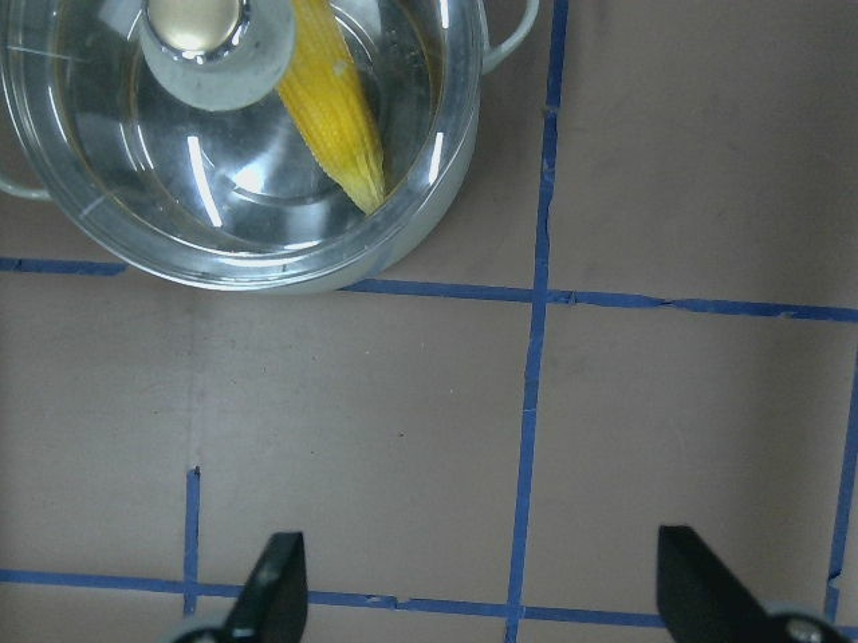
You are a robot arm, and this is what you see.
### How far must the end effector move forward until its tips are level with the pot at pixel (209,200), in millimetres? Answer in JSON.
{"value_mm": 250}

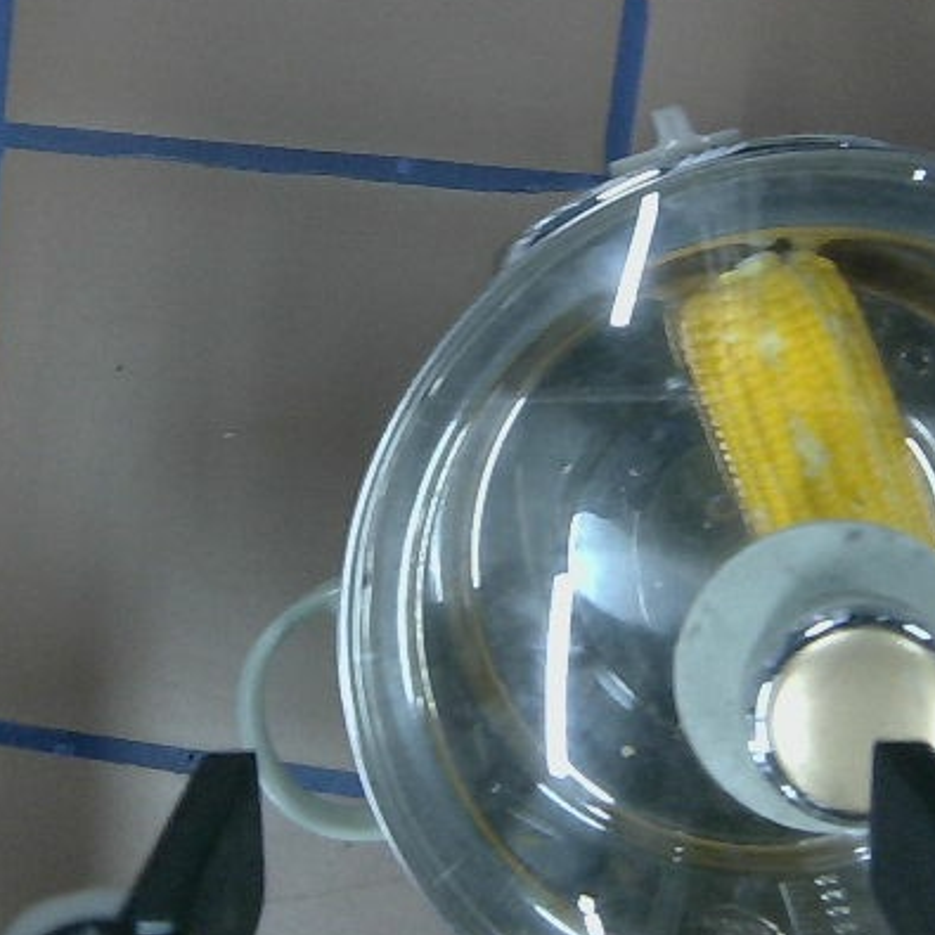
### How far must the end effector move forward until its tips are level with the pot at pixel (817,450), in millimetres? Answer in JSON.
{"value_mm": 151}

